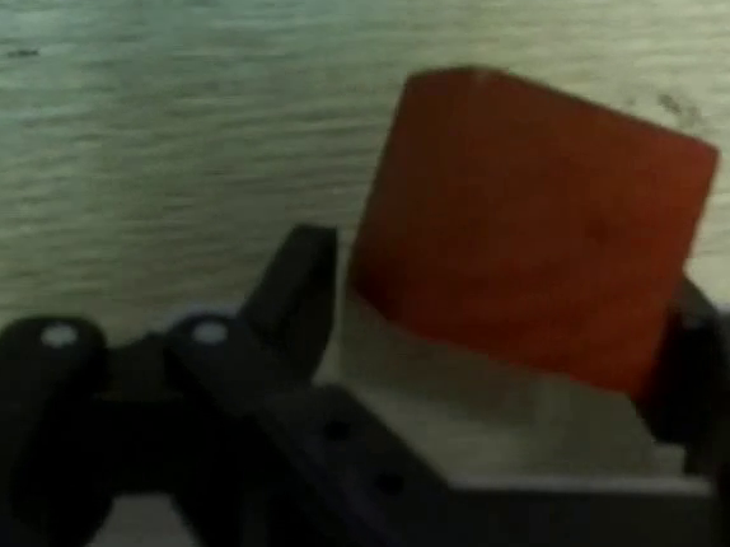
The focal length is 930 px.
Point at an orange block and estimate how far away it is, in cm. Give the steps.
Position in the image: (538, 191)
Endpoints: (377, 177), (682, 274)
Apparent size = √((682 - 377)² + (274 - 177)²) = 320 px
Real size ≈ 4.9 cm
Depth = focal length · real size / apparent size = 930 · 4.9 / 320 = 14.2 cm
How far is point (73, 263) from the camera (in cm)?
16.9
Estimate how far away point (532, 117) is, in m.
0.14
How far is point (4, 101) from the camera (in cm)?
16.5
